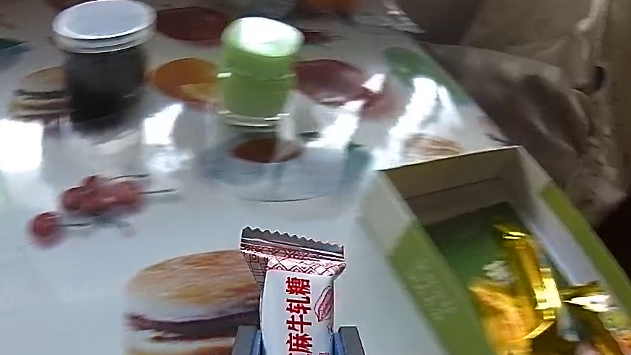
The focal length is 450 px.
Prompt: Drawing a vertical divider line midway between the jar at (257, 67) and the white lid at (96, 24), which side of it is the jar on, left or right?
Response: right

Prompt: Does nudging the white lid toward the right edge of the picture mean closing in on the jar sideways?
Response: yes

